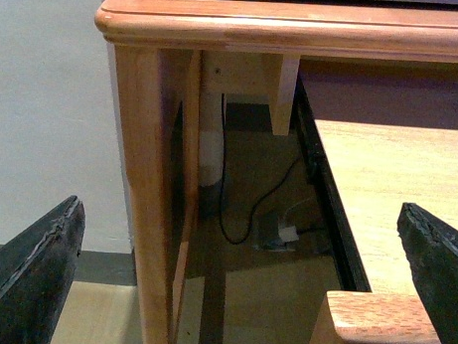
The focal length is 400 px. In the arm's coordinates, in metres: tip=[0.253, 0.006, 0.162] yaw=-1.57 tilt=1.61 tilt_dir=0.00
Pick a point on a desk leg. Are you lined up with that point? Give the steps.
Desk leg: at (148, 216)
Where the gripper would land if it went straight down: below the picture
Error right in the picture ≈ -0.062 m
Error up in the picture ≈ 0.248 m
Picture right, in the arm's axes = (cos(yaw), sin(yaw)) = (cos(-1.57), sin(-1.57)) = (0.001, -1.000)
Picture up, in the arm's axes = (-sin(yaw), cos(yaw)) = (1.000, 0.001)
Move = error right · picture right + error up · picture up = -0.062 · (0.001, -1.000) + 0.248 · (1.000, 0.001) = (0.248, 0.062) m
Target = tip + move = (0.253, 0.006) + (0.248, 0.062) = (0.501, 0.068) m
Distance to move = √(0.248² + 0.062²) = 0.256 m
Lined up (within 0.02 m)? 0.256 ≥ 0.02, so no
